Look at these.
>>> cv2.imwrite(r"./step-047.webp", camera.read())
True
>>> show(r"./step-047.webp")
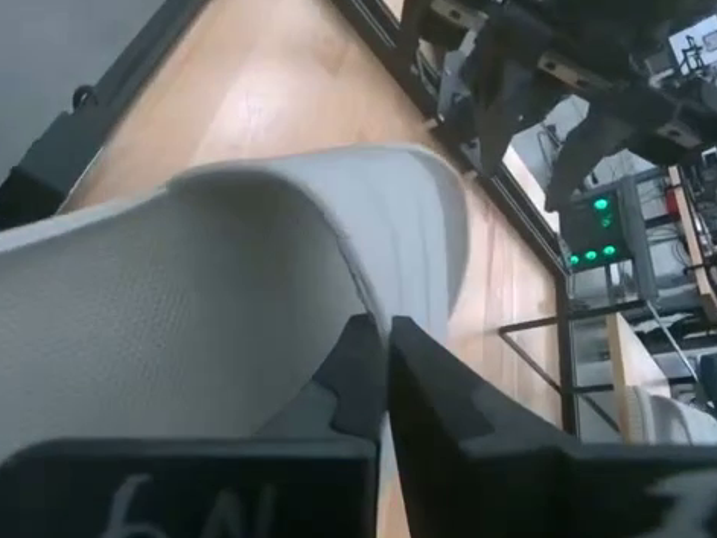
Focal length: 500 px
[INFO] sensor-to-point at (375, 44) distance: 59.5 cm
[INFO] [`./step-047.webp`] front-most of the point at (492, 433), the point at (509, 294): The point at (492, 433)
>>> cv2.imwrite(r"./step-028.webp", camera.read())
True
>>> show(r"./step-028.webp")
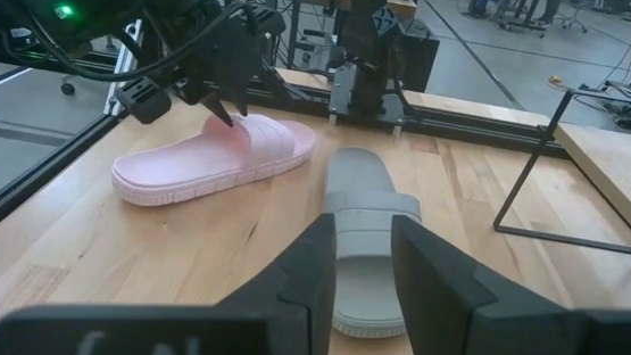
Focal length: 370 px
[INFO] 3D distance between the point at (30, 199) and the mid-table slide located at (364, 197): 34.2 cm
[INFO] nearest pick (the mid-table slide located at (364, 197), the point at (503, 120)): The mid-table slide located at (364, 197)
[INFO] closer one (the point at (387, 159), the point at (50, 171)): The point at (50, 171)
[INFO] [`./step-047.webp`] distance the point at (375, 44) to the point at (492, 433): 60.9 cm
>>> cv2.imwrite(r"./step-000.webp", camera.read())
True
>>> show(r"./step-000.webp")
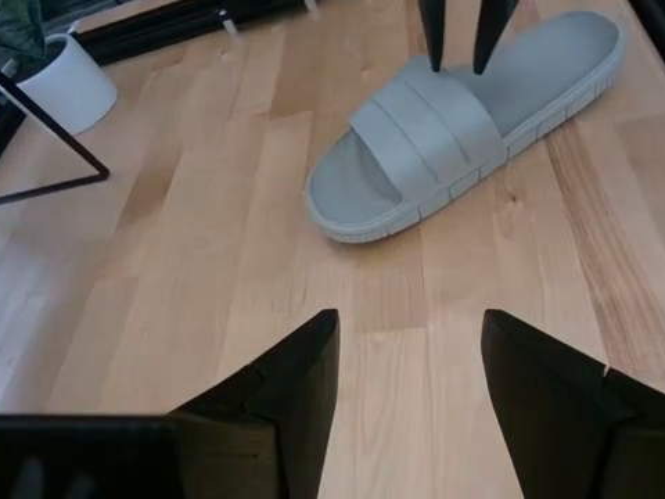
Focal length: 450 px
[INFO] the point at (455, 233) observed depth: 30.0 cm
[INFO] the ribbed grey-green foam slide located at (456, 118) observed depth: 27.8 cm
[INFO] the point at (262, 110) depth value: 46.4 cm
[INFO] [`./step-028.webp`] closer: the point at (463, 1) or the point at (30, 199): The point at (30, 199)
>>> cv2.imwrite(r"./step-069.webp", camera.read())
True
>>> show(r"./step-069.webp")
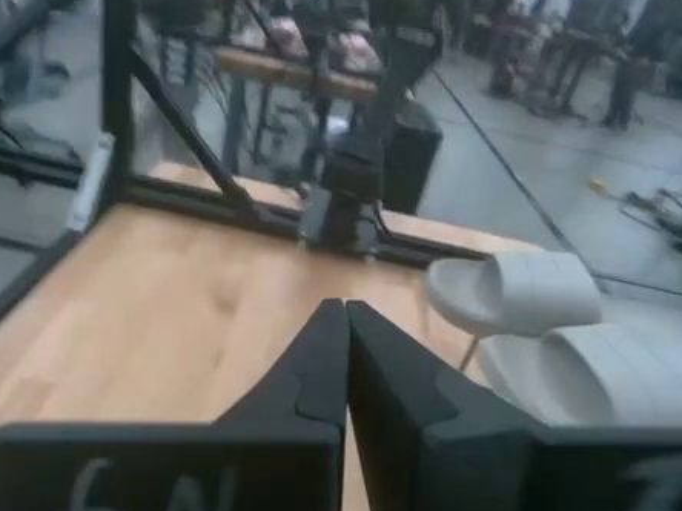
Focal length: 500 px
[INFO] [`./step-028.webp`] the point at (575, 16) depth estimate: 459.5 cm
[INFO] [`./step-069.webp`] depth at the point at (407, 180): 255.8 cm
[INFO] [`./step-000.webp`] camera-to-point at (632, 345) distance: 22.2 cm
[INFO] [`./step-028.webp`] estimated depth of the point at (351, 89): 61.0 cm
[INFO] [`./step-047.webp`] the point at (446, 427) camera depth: 6.5 cm
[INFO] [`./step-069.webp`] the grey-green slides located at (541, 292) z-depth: 40.3 cm
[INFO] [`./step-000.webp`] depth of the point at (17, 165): 57.3 cm
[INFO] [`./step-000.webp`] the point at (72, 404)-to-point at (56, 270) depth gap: 9.6 cm
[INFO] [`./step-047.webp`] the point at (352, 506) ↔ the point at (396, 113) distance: 59.3 cm
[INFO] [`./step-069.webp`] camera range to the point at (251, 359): 54.2 cm
